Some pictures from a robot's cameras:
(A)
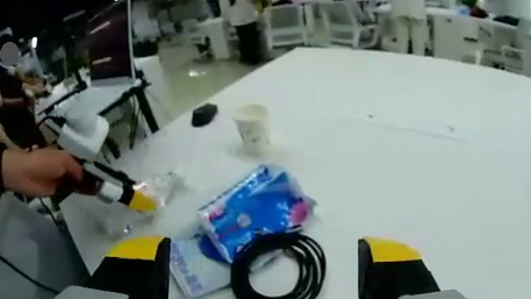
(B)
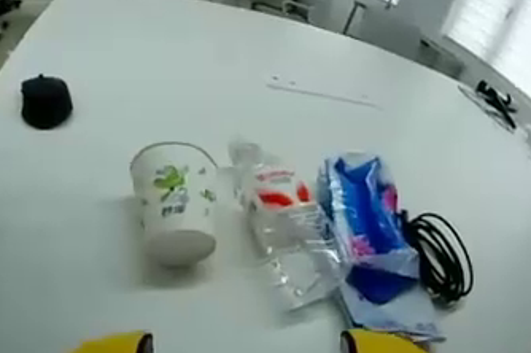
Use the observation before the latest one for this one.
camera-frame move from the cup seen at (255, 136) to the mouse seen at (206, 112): 13cm left, 6cm up and 18cm forward
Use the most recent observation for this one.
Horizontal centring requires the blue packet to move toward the left.
